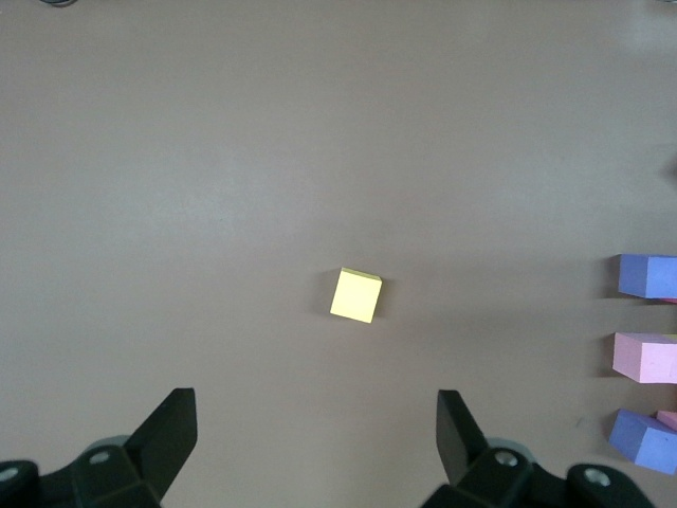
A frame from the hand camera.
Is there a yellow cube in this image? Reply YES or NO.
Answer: YES
